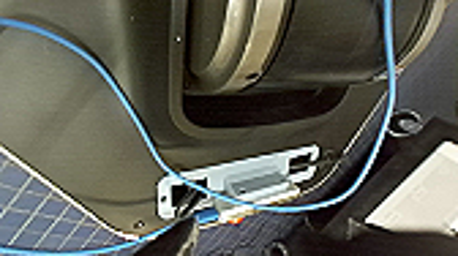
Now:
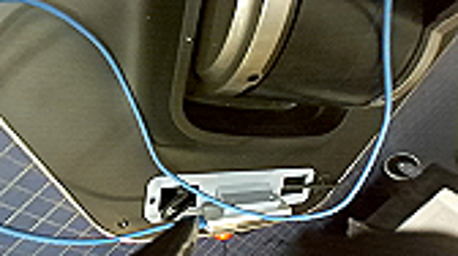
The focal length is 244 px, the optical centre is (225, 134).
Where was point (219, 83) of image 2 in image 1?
[218, 82]
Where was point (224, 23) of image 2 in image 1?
[216, 21]
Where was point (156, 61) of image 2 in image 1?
[148, 63]
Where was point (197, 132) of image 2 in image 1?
[199, 130]
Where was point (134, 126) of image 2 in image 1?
[135, 132]
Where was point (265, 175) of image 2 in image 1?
[271, 159]
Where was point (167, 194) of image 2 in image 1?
[179, 190]
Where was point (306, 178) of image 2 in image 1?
[311, 155]
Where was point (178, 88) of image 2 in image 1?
[175, 90]
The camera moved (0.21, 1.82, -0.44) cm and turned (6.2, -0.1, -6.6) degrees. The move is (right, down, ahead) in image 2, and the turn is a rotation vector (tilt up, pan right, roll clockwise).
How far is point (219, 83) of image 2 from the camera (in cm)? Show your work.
Match in image 1: (218, 82)
Lens distortion: small
With the camera's turn undone = (218, 82) rotated by (-6.2, 0.1, 6.6) degrees = (223, 109)
Shift in y = 109 - 83 = 26 px
Pixels from centre = 109 - 134 = -25 px
Depth = (focal length × move down - pixels from centre × move ahead) / shift = (244 × 1.82 - (-25) × (-0.44)) / 26 = (444.08 - 11) / 26 = 433.08 / 26 = 16.7 cm
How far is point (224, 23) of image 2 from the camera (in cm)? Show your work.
Match in image 1: (216, 21)
Lens distortion: small
With the camera's turn undone = (216, 21) rotated by (-6.2, 0.1, 6.6) degrees = (228, 51)
Shift in y = 51 - 23 = 28 px
Pixels from centre = 51 - 134 = -83 px
Depth = (focal length × move down - pixels from centre × move ahead) / shift = (244 × 1.82 - (-83) × (-0.44)) / 28 = (444.08 - 36.52) / 28 = 407.56 / 28 = 14.6 cm
